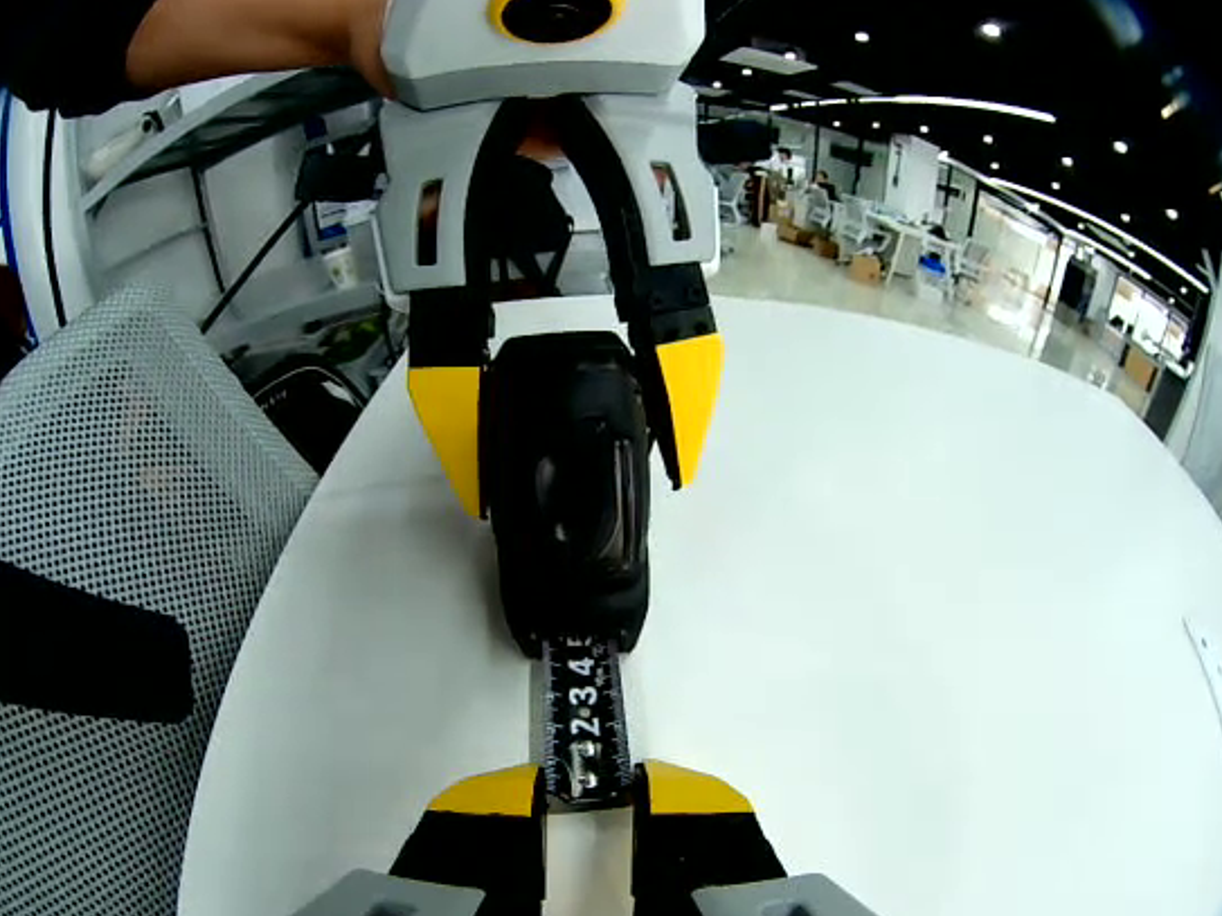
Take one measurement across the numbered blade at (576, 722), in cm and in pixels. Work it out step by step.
Physical size ≈ 2.2 cm
Edges: (545, 722), (624, 722)
Apparent size = 624 − 545 = 79 px
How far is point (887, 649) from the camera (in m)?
0.150
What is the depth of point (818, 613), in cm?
16.4
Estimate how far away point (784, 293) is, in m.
2.700
